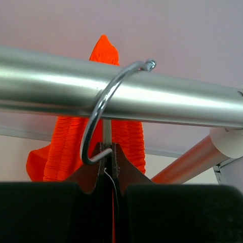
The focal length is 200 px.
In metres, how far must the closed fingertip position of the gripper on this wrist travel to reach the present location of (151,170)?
0.538

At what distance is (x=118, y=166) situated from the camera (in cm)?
9.7

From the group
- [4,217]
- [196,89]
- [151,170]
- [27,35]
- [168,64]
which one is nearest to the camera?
[4,217]

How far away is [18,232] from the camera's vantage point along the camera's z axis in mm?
28

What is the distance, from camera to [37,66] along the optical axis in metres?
0.064

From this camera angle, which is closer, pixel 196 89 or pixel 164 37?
pixel 196 89

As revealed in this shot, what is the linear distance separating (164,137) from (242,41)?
350 mm

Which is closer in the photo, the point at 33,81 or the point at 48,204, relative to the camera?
the point at 48,204

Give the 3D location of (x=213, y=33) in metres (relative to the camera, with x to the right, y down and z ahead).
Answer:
(0.163, -0.157, 0.357)

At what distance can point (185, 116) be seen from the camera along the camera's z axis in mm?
89

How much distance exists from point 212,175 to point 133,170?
766 millimetres

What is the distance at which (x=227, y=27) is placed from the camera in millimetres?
350

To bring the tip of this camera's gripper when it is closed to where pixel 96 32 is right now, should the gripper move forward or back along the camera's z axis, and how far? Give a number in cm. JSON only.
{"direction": "forward", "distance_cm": 18.8}

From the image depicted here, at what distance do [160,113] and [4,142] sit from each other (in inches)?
21.70

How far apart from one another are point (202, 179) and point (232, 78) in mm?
412

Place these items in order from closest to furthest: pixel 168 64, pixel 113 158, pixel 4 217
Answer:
pixel 4 217 < pixel 113 158 < pixel 168 64

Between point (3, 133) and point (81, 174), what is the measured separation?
21.34 inches

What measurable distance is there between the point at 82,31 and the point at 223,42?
25.8cm

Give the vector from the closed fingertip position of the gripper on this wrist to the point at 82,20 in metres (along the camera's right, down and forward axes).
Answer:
(-0.055, -0.185, 0.169)

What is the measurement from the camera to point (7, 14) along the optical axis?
0.983 feet

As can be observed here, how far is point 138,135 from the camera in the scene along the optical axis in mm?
164

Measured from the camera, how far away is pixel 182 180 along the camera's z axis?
169mm

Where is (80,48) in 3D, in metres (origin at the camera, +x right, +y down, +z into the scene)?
(-0.075, -0.134, 0.358)

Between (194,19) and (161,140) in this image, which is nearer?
(194,19)

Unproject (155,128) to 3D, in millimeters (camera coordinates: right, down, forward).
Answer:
(102, 21, 598)

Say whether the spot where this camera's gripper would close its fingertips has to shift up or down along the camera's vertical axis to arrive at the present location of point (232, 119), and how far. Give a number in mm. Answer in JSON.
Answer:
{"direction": "up", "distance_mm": 22}

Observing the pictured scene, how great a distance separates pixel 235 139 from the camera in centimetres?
11.2
